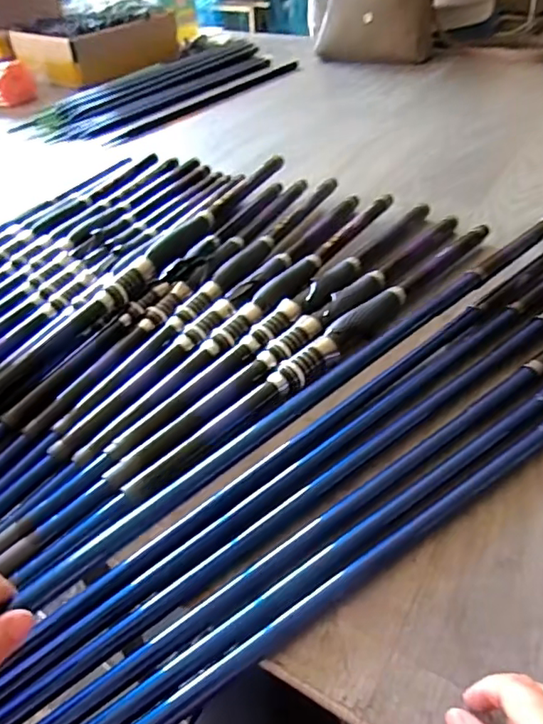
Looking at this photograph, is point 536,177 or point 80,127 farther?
point 80,127

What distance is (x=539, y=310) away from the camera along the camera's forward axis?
55.0 centimetres

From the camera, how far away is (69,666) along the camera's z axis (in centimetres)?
32.8

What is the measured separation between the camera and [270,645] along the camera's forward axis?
13.25 inches

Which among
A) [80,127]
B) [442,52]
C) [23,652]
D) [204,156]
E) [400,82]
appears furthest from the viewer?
[442,52]

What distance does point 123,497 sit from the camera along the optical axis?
1.326 feet

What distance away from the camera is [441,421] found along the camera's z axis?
0.461 metres

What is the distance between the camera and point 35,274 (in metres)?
0.646

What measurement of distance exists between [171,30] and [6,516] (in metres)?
1.472

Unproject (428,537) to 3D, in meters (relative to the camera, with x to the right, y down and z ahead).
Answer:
(0.110, 0.123, 0.386)

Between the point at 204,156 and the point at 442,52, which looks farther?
the point at 442,52

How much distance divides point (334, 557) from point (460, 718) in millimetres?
119

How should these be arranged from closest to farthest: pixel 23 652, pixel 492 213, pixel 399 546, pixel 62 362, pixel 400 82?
pixel 23 652
pixel 399 546
pixel 62 362
pixel 492 213
pixel 400 82

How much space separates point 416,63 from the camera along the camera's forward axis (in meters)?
1.306

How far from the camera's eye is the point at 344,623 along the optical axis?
34.6 centimetres

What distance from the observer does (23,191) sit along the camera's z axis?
0.947 metres

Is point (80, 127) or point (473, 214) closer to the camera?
point (473, 214)

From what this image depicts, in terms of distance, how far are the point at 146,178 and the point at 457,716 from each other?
2.551ft

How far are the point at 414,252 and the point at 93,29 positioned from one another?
3.678 feet

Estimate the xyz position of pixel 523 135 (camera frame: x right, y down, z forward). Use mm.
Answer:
(443, -398, 983)

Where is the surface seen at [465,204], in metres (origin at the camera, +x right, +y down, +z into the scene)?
(0.274, -0.222, 0.786)

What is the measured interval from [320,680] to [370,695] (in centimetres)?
2.9

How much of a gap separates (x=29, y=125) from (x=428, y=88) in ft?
2.737
